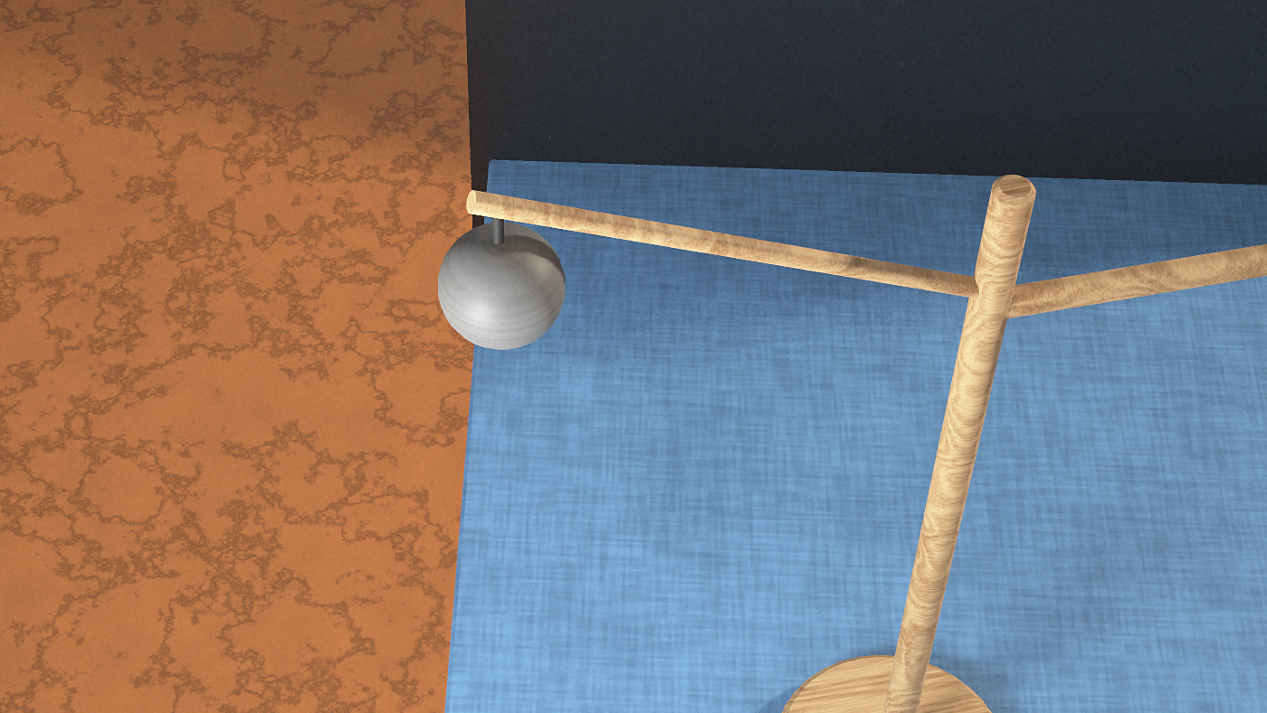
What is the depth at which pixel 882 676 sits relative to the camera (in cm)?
103.0

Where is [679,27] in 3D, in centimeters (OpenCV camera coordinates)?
(2.3, -16.7, 118.1)

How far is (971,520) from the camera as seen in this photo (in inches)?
43.50

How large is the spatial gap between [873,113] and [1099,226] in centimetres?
13.5

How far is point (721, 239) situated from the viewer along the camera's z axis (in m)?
0.73

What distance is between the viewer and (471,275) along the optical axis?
70.6 cm

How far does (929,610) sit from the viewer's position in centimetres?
91.3

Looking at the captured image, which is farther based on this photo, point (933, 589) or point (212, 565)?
point (212, 565)

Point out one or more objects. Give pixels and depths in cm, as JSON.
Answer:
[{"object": "ball", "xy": [501, 287], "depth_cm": 70.4}]

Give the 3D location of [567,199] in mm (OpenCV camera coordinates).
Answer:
(-35, -84, 1236)

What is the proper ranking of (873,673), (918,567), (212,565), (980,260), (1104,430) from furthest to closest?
(212,565)
(1104,430)
(873,673)
(918,567)
(980,260)

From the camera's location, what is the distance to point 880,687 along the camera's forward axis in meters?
1.03

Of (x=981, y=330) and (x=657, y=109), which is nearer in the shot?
(x=981, y=330)

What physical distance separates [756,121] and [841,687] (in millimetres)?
340

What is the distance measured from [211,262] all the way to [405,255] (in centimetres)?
19.7

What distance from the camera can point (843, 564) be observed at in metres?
1.09

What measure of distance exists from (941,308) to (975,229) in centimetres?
6.2

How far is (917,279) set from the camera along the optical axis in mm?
763
